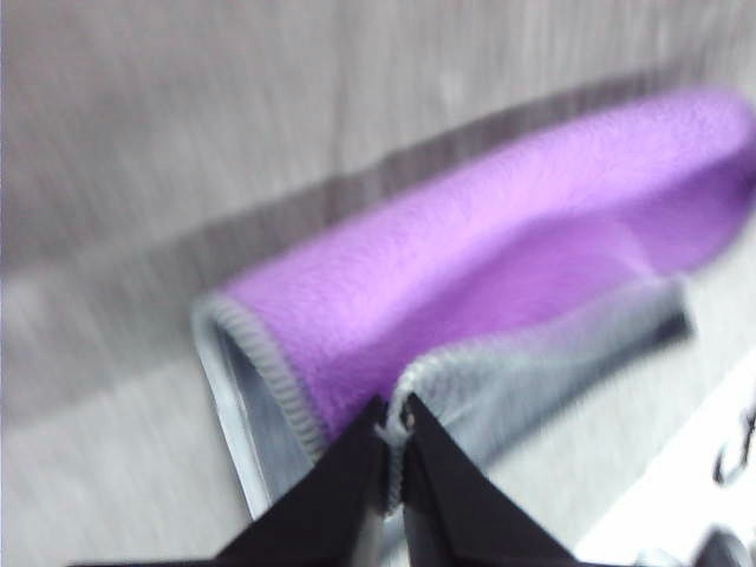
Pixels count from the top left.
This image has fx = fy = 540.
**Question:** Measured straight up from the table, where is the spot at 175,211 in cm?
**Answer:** It's 0.0 cm up.

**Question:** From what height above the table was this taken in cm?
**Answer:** It's 12.3 cm up.

